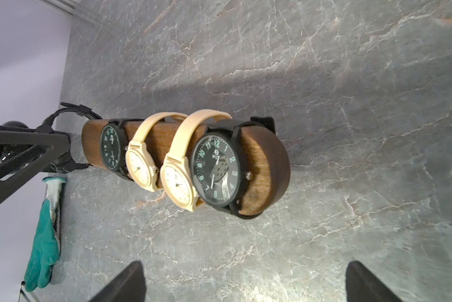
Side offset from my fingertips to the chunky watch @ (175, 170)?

Left 4.5 cm

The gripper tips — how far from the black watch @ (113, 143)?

16.8 cm

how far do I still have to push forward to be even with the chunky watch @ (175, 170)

6.2 cm

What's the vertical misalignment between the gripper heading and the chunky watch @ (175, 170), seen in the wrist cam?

Up 1.0 cm

